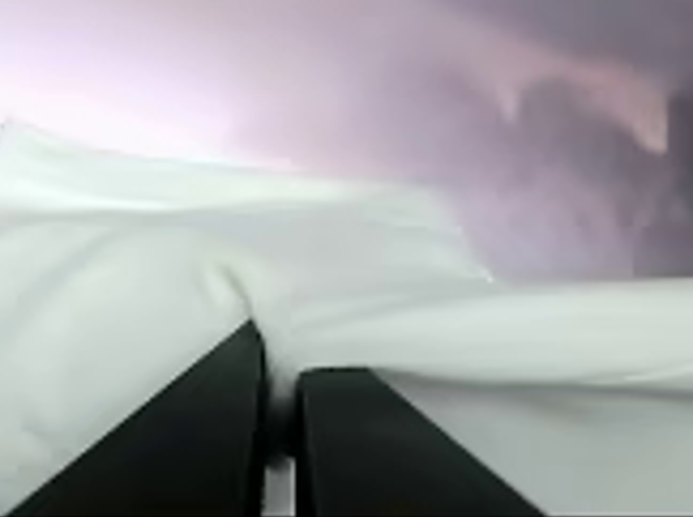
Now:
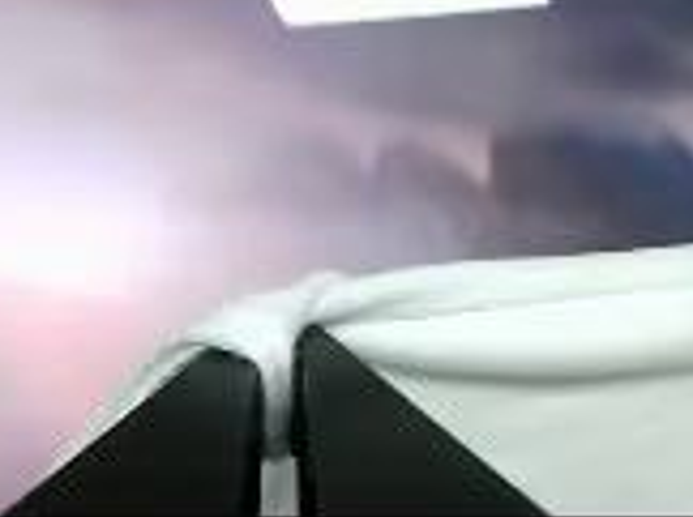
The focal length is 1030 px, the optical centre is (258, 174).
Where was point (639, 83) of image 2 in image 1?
out of view
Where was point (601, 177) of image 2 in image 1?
out of view
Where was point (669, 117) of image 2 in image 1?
out of view
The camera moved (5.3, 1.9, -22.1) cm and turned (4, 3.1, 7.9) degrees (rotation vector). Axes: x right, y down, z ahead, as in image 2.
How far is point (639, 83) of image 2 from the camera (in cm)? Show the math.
In image 1: out of view, so can't triangulate
Estimated depth ≈ 95.8 cm
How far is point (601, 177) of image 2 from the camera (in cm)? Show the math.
In image 1: out of view, so can't triangulate
Estimated depth ≈ 87.9 cm
